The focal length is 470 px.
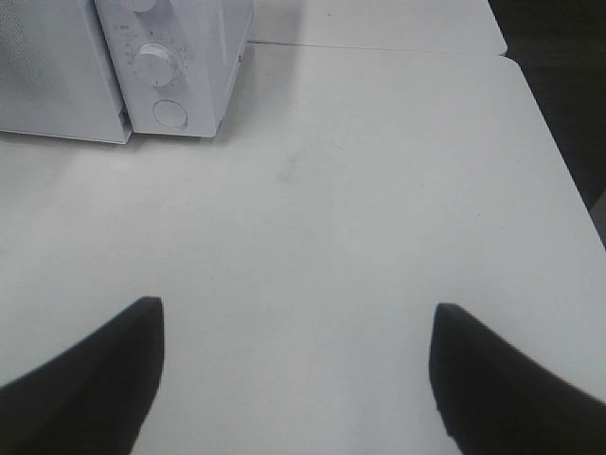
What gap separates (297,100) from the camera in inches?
23.66

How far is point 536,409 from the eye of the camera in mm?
77

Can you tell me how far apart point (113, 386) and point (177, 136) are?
1.602 feet

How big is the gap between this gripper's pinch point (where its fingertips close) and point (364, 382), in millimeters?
259

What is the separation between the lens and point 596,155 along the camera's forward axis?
169.6 cm

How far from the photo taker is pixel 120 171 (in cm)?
50.6

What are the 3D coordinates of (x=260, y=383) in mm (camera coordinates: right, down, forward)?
(-32, 130, 355)

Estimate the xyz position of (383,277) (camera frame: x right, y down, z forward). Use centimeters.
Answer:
(7.1, 6.0, 42.1)

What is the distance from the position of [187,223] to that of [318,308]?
156 millimetres

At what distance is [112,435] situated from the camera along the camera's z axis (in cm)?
8.8

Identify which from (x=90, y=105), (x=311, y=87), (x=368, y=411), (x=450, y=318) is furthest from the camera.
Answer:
(x=311, y=87)

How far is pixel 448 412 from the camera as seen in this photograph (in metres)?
0.110

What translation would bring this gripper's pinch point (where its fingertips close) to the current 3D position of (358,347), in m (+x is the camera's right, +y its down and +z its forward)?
(0.043, 0.078, 0.255)

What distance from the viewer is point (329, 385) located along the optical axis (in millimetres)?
354

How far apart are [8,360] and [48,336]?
3.1cm

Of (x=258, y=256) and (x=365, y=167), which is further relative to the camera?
(x=365, y=167)

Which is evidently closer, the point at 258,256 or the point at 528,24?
the point at 258,256

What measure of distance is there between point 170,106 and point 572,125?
1.757 m

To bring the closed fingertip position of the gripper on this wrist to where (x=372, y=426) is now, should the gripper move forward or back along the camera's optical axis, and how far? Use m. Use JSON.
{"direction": "forward", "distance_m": 0.215}

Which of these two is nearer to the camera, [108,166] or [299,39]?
[108,166]

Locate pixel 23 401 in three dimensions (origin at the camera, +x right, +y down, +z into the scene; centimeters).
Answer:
(-4.1, 2.8, 7.0)

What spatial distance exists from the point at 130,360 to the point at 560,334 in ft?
1.273

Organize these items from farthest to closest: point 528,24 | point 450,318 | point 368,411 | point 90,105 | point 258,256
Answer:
point 528,24
point 90,105
point 258,256
point 368,411
point 450,318

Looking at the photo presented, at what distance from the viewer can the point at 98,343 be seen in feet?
0.294

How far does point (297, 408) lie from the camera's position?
1.124 feet

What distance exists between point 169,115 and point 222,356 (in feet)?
0.884

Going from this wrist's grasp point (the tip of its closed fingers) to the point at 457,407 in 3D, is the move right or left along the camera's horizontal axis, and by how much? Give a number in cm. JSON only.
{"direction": "right", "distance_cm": 3.4}
